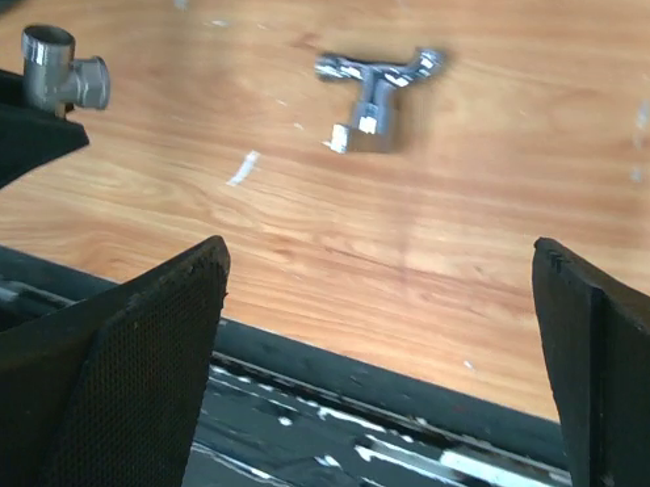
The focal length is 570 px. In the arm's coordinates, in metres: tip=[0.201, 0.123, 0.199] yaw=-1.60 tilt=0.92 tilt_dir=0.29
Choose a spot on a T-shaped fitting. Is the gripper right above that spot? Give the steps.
T-shaped fitting: pixel (365, 135)
Going straight down, the gripper lands at: (522, 210)
Gap right in the image: about -0.086 m
Gap up in the image: about 0.043 m
Image right, in the arm's axes = (cos(yaw), sin(yaw)) = (cos(-1.60), sin(-1.60)) = (-0.029, -1.000)
Image up, in the arm's axes = (-sin(yaw), cos(yaw)) = (1.000, -0.029)
Move = gap right * image right + gap up * image up = -0.086 * (-0.029, -1.000) + 0.043 * (1.000, -0.029) = (0.045, 0.085) m
Goal = tip + move = (0.201, 0.123) + (0.045, 0.085) = (0.246, 0.208) m
Distance to move = sqrt(0.045^2 + 0.085^2) = 0.096 m
Lined up (within 0.02 m)? 0.096 >= 0.02, so no
